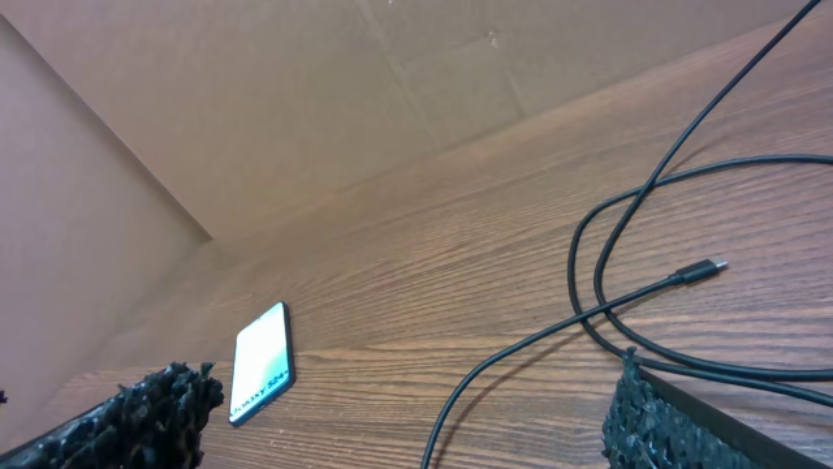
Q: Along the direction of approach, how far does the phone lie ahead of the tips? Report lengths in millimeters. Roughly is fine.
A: 268
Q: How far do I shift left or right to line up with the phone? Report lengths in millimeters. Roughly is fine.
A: left: 156
